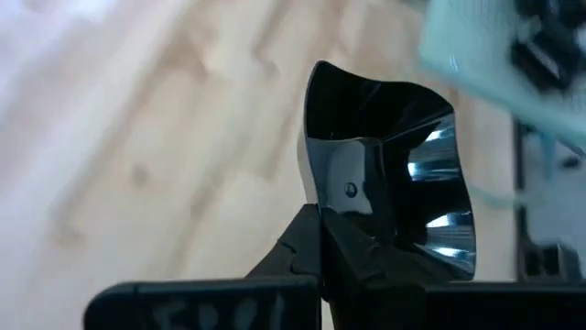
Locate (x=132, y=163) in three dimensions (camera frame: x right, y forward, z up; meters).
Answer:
(-0.165, 0.299, 0.004)

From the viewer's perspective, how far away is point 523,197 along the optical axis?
403 millimetres

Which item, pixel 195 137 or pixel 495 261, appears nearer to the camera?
pixel 195 137

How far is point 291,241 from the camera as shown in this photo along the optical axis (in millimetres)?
77

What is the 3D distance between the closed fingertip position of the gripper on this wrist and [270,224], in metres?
0.208

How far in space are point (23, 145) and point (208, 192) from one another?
17.8cm

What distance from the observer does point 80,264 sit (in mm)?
257

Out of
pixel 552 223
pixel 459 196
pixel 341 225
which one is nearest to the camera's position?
pixel 341 225

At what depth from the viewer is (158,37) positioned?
36.2 cm

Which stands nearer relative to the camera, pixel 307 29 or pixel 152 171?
pixel 152 171

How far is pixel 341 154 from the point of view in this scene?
143 mm

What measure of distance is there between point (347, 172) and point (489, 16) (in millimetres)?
259

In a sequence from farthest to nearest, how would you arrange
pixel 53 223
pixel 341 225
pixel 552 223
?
pixel 552 223, pixel 53 223, pixel 341 225

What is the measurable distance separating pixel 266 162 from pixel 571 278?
1.137 feet

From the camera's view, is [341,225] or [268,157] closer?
[341,225]

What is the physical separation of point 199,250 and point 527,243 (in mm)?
385

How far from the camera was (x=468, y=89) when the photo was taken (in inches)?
9.74

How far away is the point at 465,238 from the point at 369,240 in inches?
3.38

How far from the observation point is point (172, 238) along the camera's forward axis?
0.927 feet

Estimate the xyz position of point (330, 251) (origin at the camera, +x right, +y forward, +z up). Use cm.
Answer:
(1.0, 8.4, -2.4)

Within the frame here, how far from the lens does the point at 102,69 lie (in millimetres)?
329

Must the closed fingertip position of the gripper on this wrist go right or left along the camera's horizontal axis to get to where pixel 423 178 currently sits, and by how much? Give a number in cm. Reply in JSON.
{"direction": "right", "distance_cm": 5.6}

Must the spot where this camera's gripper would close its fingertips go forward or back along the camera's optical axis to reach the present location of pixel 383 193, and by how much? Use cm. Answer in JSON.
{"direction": "forward", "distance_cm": 4.3}

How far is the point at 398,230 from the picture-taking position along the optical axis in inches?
5.88

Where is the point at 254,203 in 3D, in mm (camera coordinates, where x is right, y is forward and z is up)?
(-44, 314, -38)

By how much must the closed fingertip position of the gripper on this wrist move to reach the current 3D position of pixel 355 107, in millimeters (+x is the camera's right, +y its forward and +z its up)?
(17, 24, 46)

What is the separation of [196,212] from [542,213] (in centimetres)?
44.6
